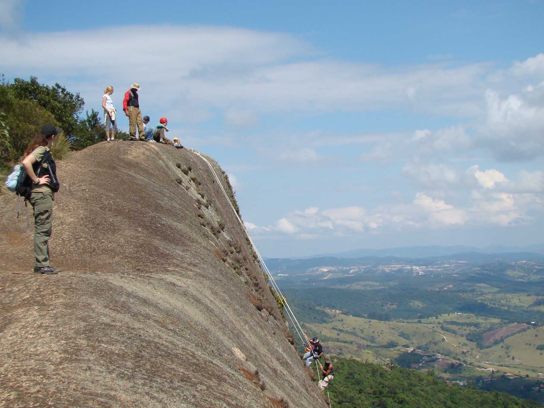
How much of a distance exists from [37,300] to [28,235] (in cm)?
538

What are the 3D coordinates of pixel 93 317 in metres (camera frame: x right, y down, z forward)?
(-2.87, 1.82, 7.14)

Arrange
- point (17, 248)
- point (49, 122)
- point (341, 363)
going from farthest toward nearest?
1. point (341, 363)
2. point (49, 122)
3. point (17, 248)

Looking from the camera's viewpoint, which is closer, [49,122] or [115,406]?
[115,406]

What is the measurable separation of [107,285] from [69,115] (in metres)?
31.0

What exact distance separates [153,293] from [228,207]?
51.8ft

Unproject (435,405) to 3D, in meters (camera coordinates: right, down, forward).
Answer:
(25.31, 31.29, 69.35)

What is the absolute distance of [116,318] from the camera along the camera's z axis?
7.45 meters

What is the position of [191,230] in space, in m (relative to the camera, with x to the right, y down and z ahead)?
(-2.70, 0.89, 15.12)

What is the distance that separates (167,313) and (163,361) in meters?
1.98

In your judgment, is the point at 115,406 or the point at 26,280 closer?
the point at 115,406

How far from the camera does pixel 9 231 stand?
39.7 ft

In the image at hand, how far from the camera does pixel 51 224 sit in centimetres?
898

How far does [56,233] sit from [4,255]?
1424 mm

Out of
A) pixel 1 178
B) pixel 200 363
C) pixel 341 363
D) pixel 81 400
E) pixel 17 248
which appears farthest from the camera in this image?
pixel 341 363

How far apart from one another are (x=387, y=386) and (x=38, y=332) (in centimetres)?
7044

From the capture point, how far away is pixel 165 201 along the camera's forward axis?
52.9ft

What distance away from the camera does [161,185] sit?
1761cm

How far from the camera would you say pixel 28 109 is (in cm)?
2552

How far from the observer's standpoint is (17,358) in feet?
18.6

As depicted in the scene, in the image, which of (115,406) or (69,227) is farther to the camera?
(69,227)

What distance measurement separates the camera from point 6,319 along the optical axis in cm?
663

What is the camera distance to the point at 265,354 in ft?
37.7
